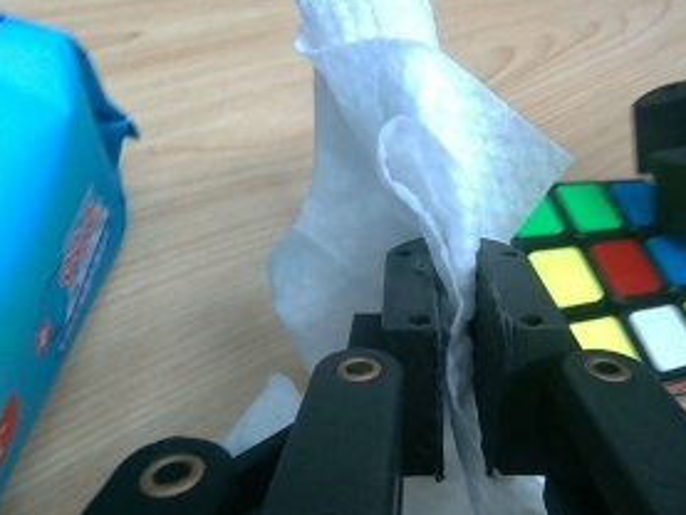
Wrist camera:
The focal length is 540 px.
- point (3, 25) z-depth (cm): 11
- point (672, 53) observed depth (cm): 31
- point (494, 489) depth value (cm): 7
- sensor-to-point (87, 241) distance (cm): 13
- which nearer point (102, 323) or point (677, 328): point (677, 328)
